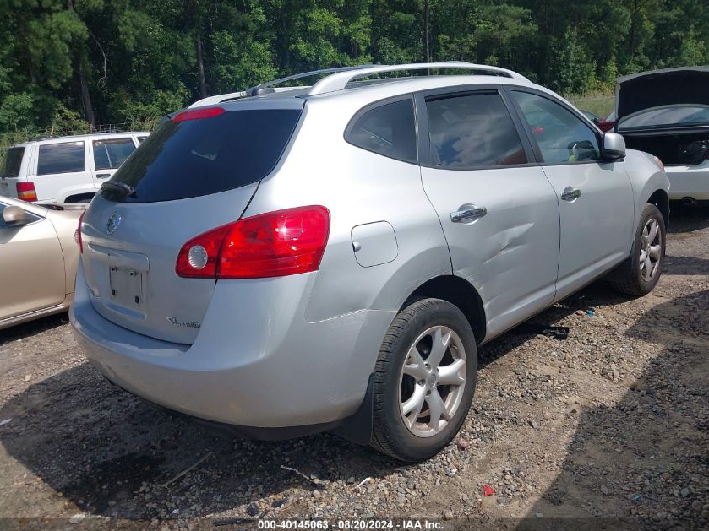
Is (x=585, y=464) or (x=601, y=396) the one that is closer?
(x=585, y=464)

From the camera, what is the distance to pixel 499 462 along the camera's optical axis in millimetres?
2961

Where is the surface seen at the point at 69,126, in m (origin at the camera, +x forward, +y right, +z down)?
(32.84, -15.16, -7.42)

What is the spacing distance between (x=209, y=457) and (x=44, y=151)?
8.82 metres

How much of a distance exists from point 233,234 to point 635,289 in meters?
3.79

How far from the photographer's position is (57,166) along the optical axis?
10.4 m

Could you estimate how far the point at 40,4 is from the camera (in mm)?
30781

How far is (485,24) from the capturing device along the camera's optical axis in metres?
50.7

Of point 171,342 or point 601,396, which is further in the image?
point 601,396

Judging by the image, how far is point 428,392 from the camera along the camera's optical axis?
291cm

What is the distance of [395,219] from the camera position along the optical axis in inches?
106

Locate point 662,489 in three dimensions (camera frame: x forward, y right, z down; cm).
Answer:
(269, 134, 98)

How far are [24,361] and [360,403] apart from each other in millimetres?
3324

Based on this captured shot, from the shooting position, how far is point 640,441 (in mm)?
3061

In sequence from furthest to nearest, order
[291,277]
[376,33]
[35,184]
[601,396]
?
[376,33] → [35,184] → [601,396] → [291,277]

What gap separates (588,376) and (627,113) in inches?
238

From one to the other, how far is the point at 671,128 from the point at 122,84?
117 ft

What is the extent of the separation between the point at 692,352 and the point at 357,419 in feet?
8.45

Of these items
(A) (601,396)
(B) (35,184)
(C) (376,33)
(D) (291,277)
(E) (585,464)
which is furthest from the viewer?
(C) (376,33)

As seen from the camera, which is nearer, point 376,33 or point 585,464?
point 585,464

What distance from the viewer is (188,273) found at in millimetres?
2469

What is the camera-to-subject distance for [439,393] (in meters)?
3.04

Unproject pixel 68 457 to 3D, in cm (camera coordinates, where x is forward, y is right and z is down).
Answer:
(323, -150, 101)
